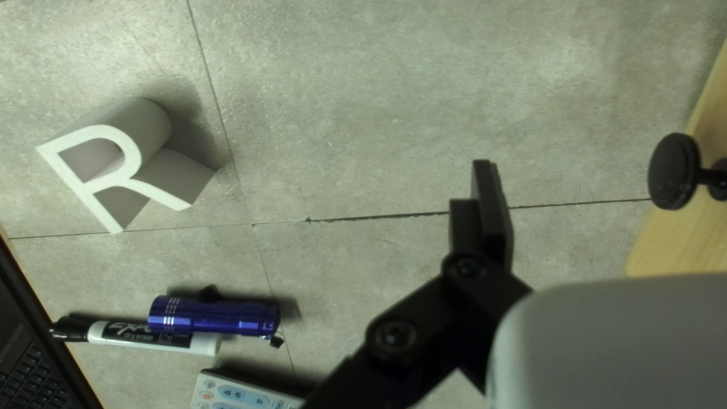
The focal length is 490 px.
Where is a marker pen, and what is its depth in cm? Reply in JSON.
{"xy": [118, 333], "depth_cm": 36.6}
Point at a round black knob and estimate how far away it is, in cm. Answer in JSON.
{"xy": [676, 172], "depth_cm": 18.7}
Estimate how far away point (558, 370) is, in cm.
6.9
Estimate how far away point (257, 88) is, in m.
0.292
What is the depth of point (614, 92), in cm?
30.1
